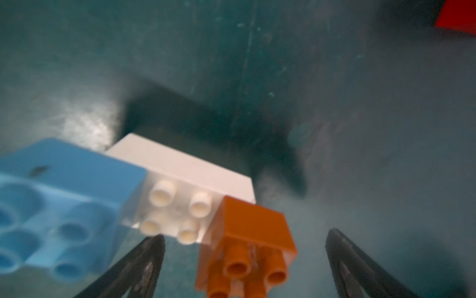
Q: Is the white bar horizontally offset to the right of the gripper? Reply YES or NO.
A: NO.
Q: To get to the white bar in this view, which way must the light-blue brick at (64, 181) slide, left or right?
A: right
Q: Tell me the move, in the camera's own directions (left/right, up/down, forward/back), that brings the light-blue brick at (64, 181) to where the orange brick at (249, 222) is. (Unit: cm) Count right and down and forward as positive.
A: [+5.6, +2.0, +2.0]
